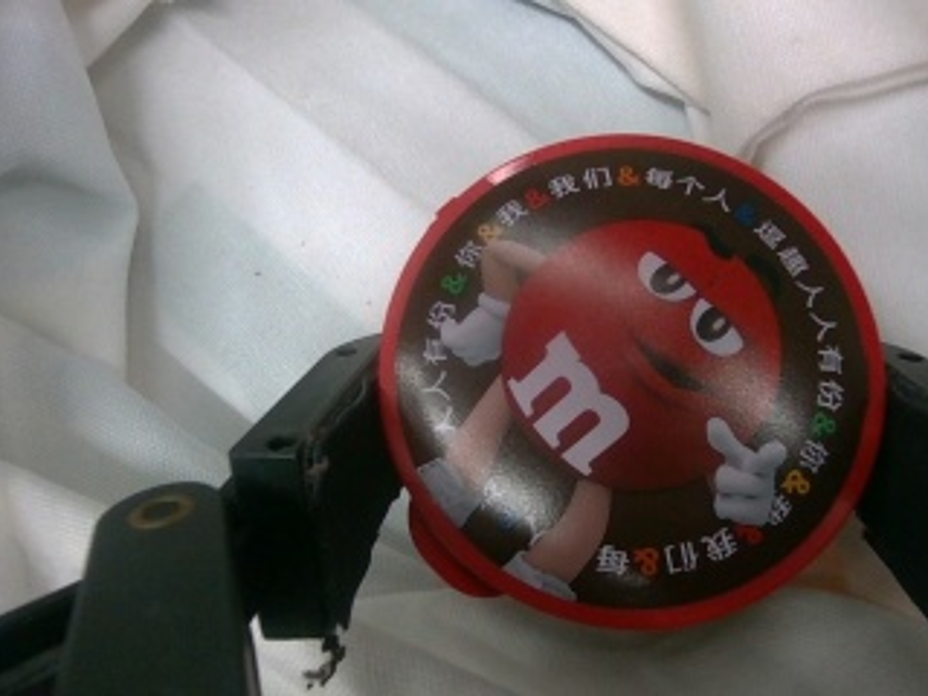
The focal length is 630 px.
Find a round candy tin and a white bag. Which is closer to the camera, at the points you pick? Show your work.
Round candy tin: pixel (633, 381), depth ≈ 8.1 cm
White bag: pixel (158, 218), depth ≈ 16.5 cm
Compare the depths: 8.1 < 16.5
Closer: round candy tin
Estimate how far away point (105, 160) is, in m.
0.153
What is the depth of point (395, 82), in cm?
17.3
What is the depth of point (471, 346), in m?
0.082
